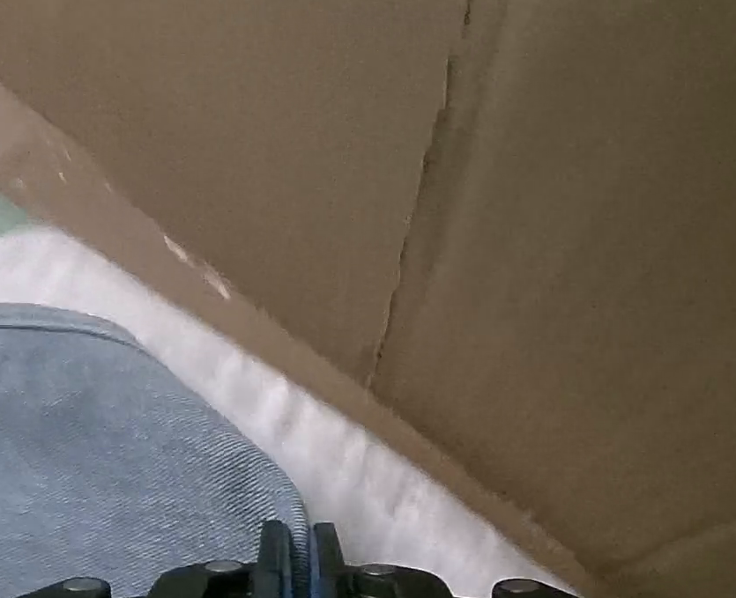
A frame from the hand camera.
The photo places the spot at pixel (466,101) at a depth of 14 centimetres.
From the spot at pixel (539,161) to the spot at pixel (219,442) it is 12 centimetres.
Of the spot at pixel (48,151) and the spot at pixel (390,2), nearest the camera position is the spot at pixel (390,2).
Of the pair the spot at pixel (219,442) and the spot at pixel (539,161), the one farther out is the spot at pixel (219,442).
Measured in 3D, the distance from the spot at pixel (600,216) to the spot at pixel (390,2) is 6 centimetres.
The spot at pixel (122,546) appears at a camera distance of 16 centimetres.
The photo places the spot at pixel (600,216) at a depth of 13 centimetres.
